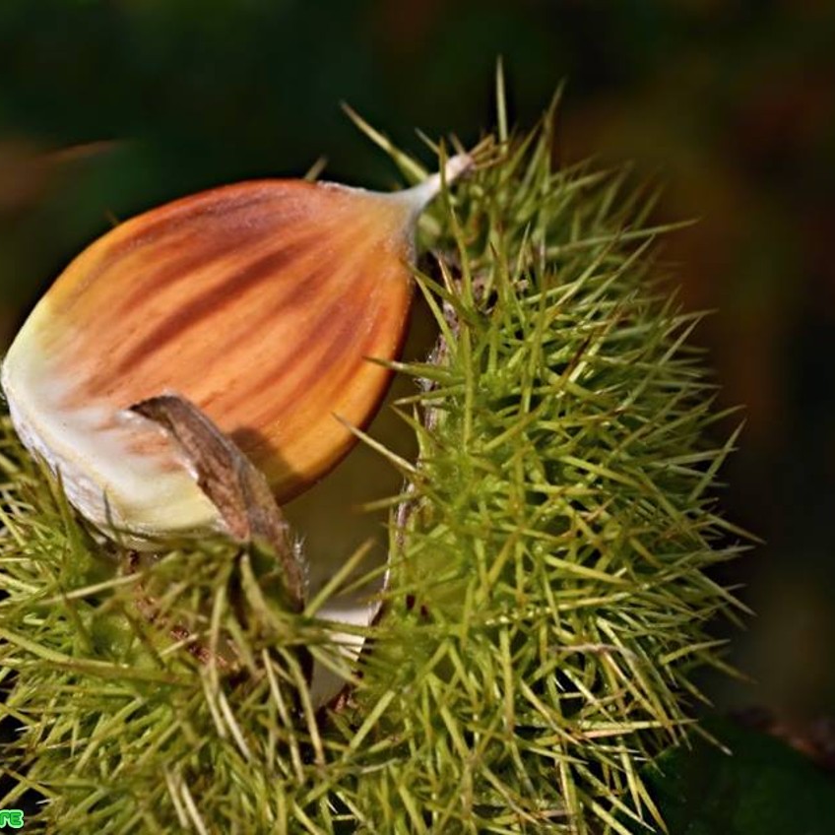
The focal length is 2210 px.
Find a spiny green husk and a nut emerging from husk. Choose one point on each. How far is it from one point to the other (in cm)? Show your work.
Spiny green husk: at (465, 599), depth: about 13.6 cm
Nut emerging from husk: at (217, 342), depth: about 14.4 cm
Difference across the image: about 2.3 cm
Depth difference = 14.4 - 13.6 = 0.8 cm
Distance = sqrt(difference across the image^2 + depth difference^2) = sqrt(2.3^2 + 0.8^2) = 2.4 cm
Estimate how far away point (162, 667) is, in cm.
13.5
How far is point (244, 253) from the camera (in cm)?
14.6
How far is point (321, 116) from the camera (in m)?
0.208
